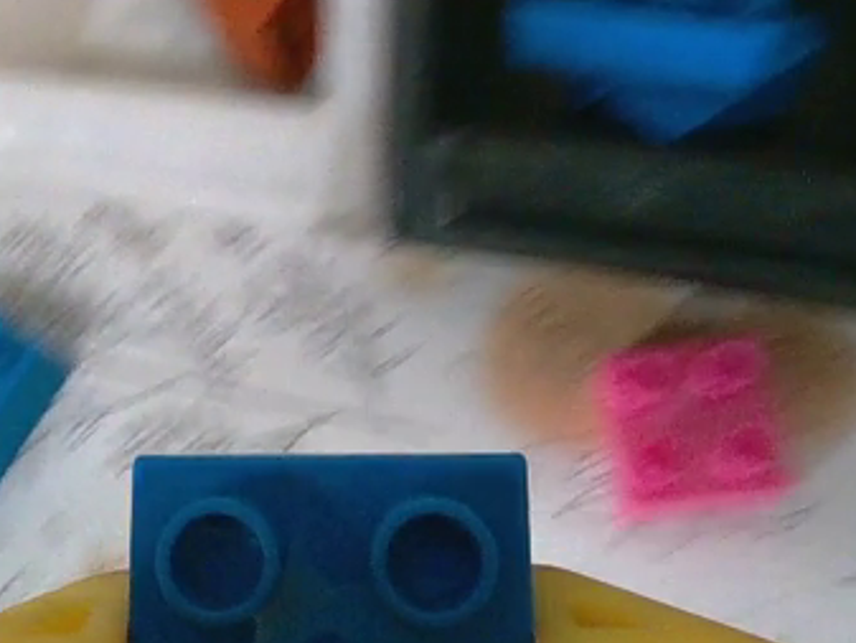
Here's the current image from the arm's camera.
I'm curious, is the pink lego at (x=689, y=410) wider than 2 cm? Write 1 for yes and 0 for no. 1
Should the pink lego at (x=689, y=410) be slid right or left to be centred horizontally, assuming the camera doesn't move? left
